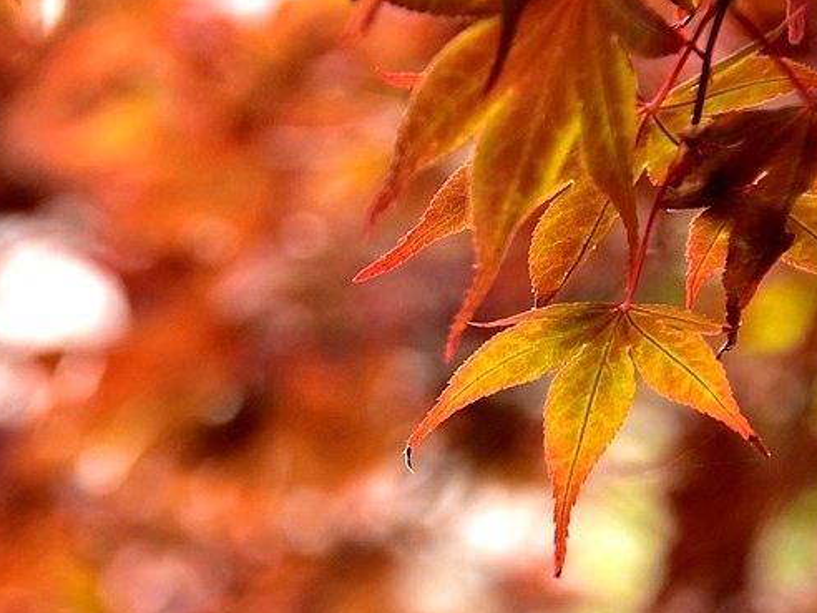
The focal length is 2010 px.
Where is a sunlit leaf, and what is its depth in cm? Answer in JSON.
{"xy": [591, 381], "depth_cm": 37.1}
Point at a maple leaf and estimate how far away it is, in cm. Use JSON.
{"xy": [532, 112], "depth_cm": 33.5}
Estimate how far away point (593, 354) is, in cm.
36.9
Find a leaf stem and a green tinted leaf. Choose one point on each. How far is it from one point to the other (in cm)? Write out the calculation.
Leaf stem: pixel (643, 246), depth ≈ 35.5 cm
Green tinted leaf: pixel (585, 421), depth ≈ 37.0 cm
Offset across the image ≈ 3.3 cm
Depth offset = 37.0 - 35.5 = 1.5 cm
Total distance = sqrt(offset across the image^2 + depth offset^2) = sqrt(3.3^2 + 1.5^2) = 3.6 cm
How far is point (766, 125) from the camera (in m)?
0.348
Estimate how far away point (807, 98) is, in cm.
35.3
